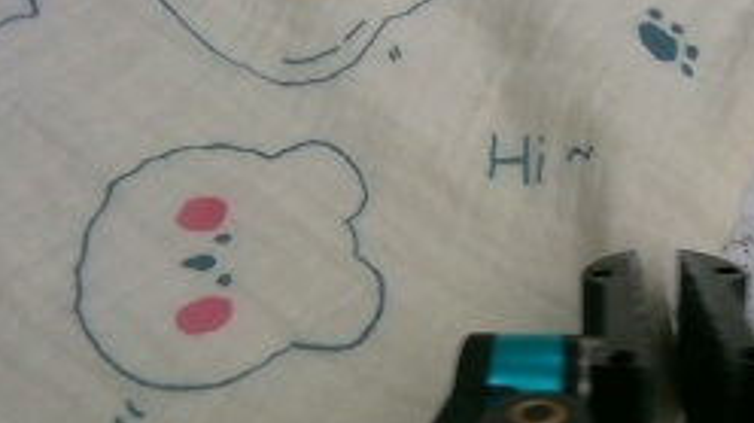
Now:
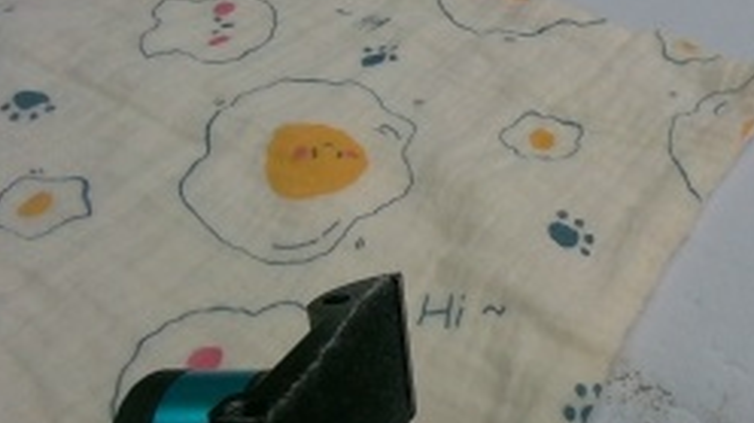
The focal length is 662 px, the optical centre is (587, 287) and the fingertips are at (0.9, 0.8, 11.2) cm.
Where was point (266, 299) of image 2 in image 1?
[284, 136]
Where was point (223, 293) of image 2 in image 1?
[223, 125]
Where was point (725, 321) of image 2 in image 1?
out of view
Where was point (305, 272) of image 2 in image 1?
[329, 95]
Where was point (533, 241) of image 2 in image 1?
[619, 50]
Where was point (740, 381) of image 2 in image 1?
out of view
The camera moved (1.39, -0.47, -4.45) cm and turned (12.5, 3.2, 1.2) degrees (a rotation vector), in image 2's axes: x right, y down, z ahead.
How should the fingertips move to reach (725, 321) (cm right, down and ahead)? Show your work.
In image 1: out of view, so can't triangulate
Depth ≈ 18.4 cm
Right of the camera = (x - centre x) * depth / focal length = (725 - 587) * 18.4 / 662 = 3.8 cm
Down from the camera = (y - centre y) * depth / focal length = (321 - 287) * 18.4 / 662 = 0.9 cm
Offset = (right, down, depth) - fingertips = (3.8, 0.9, 18.4) - (0.9, 0.8, 11.2) = (2.9, 0.1, 7.2) cm
Between the fingers? no
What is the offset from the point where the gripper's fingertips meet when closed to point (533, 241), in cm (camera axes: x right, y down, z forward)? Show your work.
In image 1: (619, 50)
Lens distortion: small
Without the rotation = (619, 50) rotated by (-12.5, -3.2, -1.2) degrees = (578, 203)
Shift in x = 578 - 533 = 45 px
Pixels from centre = 578 - 587 = -9 px
Depth = (focal length * move right - pixels from centre * move ahead) / shift = (662 * 1.39 - (-9) * (-4.45)) / 45 = (920.18 - 40.05) / 45 = 880.13 / 45 = 19.6 cm
Right of the camera = (x - centre x) * depth / focal length = (533 - 587) * 19.6 / 662 = -1.6 cm
Down from the camera = (y - centre y) * depth / focal length = (241 - 287) * 19.6 / 662 = -1.4 cm
Offset = (right, down, depth) - fingertips = (-1.6, -1.4, 19.6) - (0.9, 0.8, 11.2) = (-2.5, -2.2, 8.4) cm
Between the fingers? no
